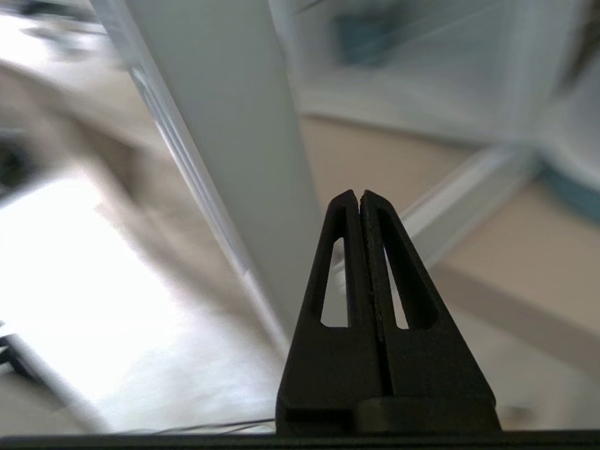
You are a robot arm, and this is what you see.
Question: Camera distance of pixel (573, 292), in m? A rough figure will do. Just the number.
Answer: 0.39

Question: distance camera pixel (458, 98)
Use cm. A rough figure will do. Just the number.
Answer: 57

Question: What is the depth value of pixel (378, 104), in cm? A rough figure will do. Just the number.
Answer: 65

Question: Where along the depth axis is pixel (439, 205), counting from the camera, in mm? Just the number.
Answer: 432

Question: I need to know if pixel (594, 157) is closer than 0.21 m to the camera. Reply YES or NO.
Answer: NO

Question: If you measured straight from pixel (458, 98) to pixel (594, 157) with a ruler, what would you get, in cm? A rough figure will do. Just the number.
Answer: 20

